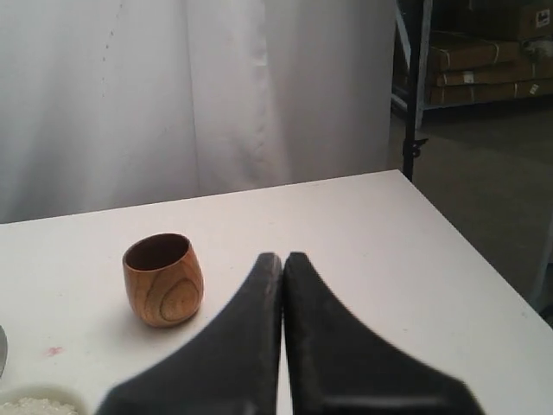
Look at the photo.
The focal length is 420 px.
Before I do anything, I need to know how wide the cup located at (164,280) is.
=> 7.2 cm
